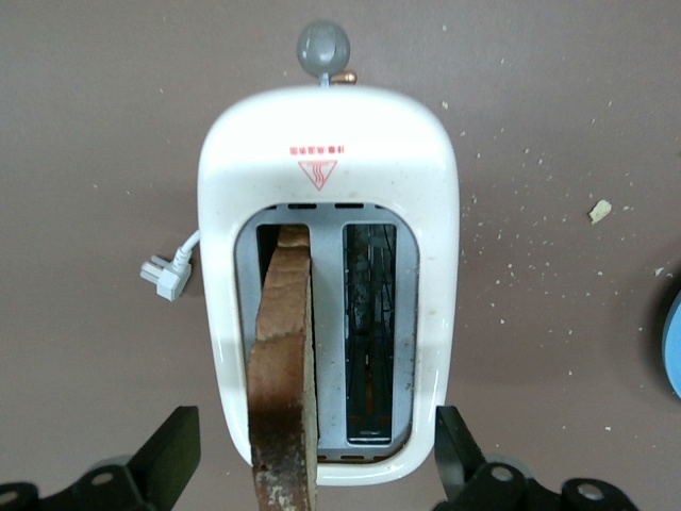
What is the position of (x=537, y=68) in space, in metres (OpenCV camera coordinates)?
(0.148, -0.146, 0.313)

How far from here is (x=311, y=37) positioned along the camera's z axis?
183 mm

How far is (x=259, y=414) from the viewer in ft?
0.45

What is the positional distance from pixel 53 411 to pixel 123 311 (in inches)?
6.02

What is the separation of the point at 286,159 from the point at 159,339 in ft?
0.97

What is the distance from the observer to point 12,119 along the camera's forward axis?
0.34 metres

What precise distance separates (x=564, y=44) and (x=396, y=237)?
9.23 inches

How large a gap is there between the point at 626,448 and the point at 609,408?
5.5cm

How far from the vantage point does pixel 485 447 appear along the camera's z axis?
42.4 cm

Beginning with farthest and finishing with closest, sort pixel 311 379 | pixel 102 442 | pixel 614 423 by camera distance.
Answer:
1. pixel 102 442
2. pixel 614 423
3. pixel 311 379

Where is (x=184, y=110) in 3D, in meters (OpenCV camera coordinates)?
(-0.130, -0.122, 0.333)

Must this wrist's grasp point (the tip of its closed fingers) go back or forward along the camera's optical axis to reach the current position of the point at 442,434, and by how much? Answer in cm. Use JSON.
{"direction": "back", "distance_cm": 2.6}

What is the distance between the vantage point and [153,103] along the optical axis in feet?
1.09

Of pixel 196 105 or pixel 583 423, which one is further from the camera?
pixel 583 423

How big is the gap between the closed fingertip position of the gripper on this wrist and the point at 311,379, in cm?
2.3

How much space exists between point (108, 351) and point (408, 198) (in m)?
0.36

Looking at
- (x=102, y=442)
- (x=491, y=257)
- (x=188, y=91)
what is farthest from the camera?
(x=102, y=442)

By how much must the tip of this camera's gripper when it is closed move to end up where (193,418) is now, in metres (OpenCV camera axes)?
(-0.044, -0.006, -0.018)

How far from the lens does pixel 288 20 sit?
31.0cm

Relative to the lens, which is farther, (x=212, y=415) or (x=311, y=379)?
(x=212, y=415)

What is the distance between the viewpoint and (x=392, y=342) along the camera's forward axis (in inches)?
8.67

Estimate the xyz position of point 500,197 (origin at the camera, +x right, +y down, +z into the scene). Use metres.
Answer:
(0.131, -0.052, 0.345)

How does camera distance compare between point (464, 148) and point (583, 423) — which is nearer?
point (464, 148)

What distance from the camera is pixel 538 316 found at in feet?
1.24

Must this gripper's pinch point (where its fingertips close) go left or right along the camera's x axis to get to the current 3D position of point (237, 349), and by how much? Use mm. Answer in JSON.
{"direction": "left", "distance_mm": 45}

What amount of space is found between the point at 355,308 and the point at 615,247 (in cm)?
26.8

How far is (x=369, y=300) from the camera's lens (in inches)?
8.55
